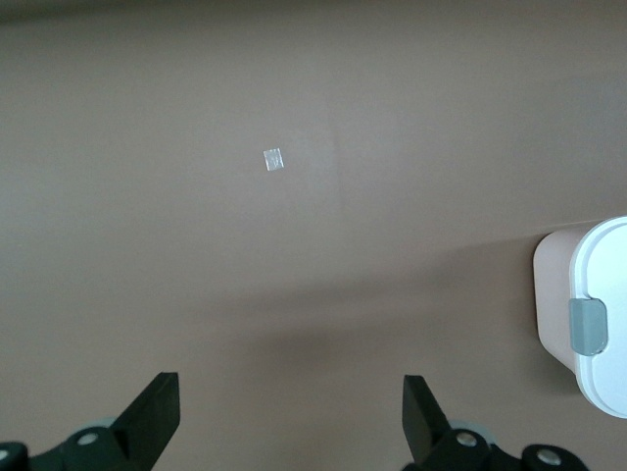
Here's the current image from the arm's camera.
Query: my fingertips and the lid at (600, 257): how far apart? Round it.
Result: Around 0.42 m.
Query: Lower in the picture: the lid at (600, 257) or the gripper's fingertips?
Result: The gripper's fingertips.
